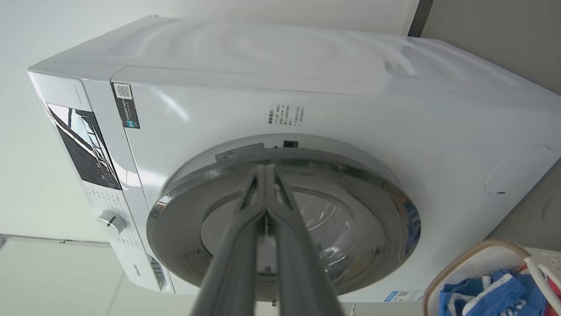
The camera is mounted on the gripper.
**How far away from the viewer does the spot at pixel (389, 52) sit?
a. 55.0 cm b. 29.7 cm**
a.

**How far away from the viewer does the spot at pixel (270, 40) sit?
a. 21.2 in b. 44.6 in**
a.

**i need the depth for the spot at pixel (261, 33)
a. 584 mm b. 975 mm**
a.

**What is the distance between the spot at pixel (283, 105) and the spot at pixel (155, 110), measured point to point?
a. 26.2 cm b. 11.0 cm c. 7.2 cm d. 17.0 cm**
d.

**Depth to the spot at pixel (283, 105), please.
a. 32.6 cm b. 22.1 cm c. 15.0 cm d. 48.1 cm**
a.

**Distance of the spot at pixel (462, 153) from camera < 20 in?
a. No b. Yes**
b.

